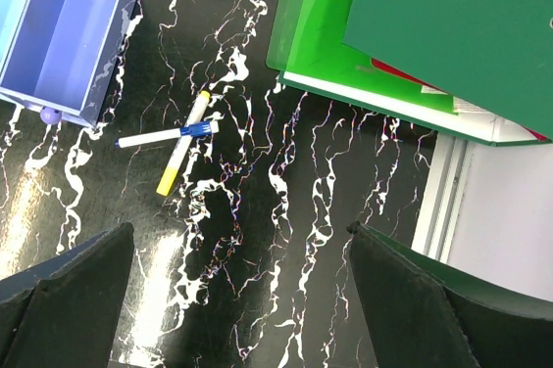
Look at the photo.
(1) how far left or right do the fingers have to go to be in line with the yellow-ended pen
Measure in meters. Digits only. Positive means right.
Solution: -0.049
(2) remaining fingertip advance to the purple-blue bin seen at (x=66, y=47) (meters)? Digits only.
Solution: 0.293
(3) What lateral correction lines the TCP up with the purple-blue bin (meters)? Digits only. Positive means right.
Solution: -0.187
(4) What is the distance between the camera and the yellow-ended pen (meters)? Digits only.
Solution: 0.424
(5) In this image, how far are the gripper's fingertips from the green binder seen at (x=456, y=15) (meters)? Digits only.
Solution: 0.337
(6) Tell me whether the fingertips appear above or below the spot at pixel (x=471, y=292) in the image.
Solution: above
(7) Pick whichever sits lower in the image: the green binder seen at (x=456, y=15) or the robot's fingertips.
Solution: the robot's fingertips
